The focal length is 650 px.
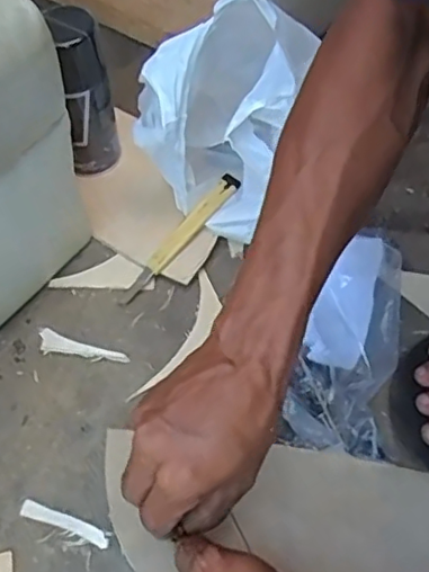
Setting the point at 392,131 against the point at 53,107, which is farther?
the point at 53,107

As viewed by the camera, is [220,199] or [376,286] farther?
[220,199]

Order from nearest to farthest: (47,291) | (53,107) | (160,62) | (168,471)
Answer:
(168,471), (53,107), (160,62), (47,291)

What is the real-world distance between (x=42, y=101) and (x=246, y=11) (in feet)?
0.622

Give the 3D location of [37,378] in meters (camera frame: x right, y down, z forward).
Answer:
(-0.155, 0.081, 0.573)

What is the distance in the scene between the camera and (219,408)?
38.6 cm

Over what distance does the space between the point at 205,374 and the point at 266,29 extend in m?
0.341

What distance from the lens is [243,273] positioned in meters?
0.412

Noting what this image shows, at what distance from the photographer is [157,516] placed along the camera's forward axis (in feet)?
1.302

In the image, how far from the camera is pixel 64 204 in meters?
0.570

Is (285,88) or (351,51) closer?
(351,51)

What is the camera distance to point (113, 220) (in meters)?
0.675

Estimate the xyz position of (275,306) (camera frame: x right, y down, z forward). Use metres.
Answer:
(0.036, 0.012, 0.393)

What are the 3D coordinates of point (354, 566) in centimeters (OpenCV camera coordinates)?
(9.2, 18.5, 45.3)

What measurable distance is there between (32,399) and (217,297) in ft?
0.628

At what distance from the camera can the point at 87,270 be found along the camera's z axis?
0.630 meters

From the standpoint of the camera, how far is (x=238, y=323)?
401 millimetres

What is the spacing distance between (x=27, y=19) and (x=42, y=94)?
2.31 inches

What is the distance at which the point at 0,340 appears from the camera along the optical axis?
1.940 feet

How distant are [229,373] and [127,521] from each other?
0.132 metres

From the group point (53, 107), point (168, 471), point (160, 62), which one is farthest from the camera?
point (160, 62)

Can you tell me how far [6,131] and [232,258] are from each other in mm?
272

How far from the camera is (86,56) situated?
1.908ft
